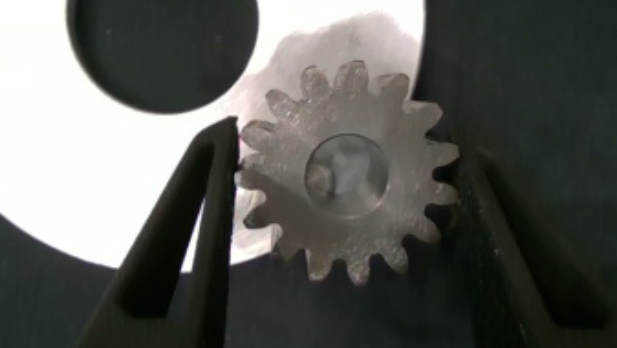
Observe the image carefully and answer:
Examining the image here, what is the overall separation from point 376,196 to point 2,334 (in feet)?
0.402

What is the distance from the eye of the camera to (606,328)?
3.07 inches

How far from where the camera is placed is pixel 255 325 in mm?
174

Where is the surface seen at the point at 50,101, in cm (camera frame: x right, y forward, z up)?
(-6.8, 15.2, 1.9)

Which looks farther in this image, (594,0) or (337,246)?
(594,0)

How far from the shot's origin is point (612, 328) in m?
0.078

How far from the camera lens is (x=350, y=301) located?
17.5 cm

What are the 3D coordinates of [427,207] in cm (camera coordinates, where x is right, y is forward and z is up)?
(2.3, 11.8, -0.7)

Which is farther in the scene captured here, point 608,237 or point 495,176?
point 608,237

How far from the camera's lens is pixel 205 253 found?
0.287ft

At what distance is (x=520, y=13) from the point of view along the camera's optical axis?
0.165 meters

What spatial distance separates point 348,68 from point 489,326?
0.053 metres

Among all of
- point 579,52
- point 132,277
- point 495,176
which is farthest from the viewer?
point 579,52

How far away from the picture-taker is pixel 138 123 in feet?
0.508

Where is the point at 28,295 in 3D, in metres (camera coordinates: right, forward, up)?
(-0.080, 0.168, -0.035)

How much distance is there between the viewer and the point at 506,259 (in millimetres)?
90

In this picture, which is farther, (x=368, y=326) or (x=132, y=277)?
(x=368, y=326)

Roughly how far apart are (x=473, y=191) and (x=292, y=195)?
33 mm

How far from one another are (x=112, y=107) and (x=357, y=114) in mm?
73

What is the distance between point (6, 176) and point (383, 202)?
10.4cm

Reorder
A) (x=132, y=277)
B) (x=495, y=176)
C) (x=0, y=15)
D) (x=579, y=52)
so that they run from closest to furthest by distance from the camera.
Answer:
(x=132, y=277), (x=495, y=176), (x=0, y=15), (x=579, y=52)

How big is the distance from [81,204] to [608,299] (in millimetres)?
127

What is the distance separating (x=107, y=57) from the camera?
15.8 cm
